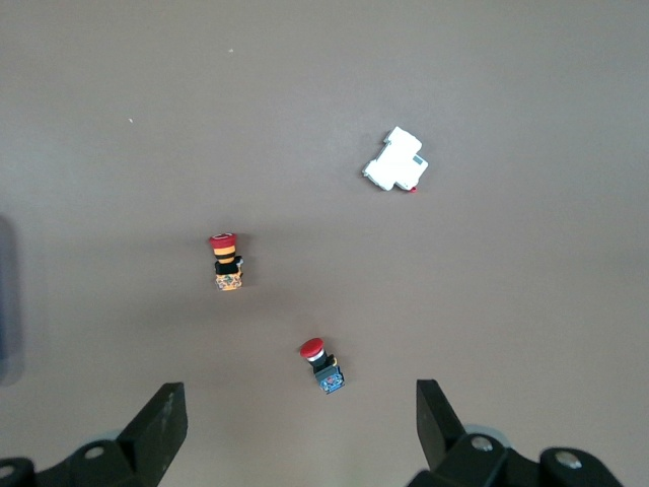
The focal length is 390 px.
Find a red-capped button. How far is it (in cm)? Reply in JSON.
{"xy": [314, 345], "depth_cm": 58.3}
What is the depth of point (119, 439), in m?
0.114
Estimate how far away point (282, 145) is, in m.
0.551
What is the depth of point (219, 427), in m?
0.620
